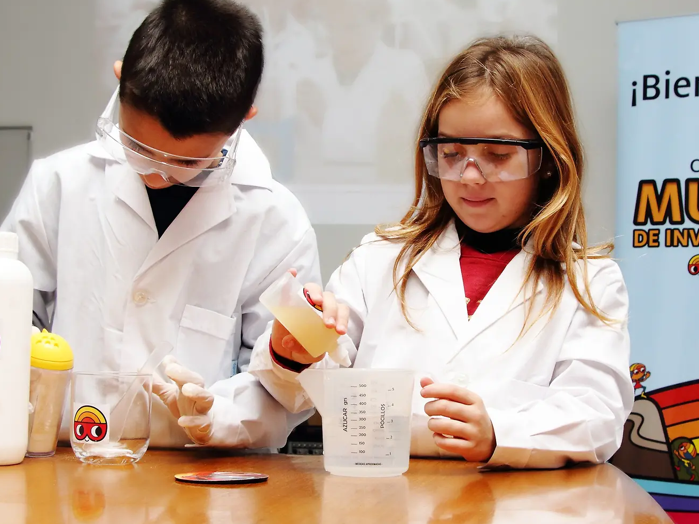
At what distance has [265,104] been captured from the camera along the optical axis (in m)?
4.16

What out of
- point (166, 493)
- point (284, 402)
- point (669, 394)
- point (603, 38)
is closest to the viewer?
point (166, 493)

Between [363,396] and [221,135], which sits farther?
[221,135]

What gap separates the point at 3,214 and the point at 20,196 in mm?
2910

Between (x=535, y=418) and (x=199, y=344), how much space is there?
677 mm

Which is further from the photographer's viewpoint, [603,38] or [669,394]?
[603,38]

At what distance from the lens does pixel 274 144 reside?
417 cm

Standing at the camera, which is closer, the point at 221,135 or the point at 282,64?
the point at 221,135

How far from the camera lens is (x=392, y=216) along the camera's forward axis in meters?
4.09

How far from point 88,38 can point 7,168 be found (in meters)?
0.78

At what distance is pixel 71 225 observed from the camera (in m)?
1.70

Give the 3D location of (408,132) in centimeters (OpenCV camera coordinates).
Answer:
(28, -61, 408)

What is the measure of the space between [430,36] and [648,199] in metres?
1.31

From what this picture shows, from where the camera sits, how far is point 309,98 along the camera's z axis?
4147mm

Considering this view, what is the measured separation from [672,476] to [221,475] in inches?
109

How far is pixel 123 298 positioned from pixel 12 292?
50 cm

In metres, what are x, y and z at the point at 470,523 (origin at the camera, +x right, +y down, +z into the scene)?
(0.12, 0.25, 0.84)

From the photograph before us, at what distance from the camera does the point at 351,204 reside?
4.10m

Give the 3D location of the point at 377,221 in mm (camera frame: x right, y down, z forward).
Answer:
(131, -192, 4111)

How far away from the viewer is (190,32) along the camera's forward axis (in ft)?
4.78

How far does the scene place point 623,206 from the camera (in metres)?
3.47

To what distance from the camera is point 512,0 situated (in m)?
4.03

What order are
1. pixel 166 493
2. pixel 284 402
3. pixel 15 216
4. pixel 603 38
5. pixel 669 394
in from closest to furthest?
pixel 166 493 → pixel 284 402 → pixel 15 216 → pixel 669 394 → pixel 603 38
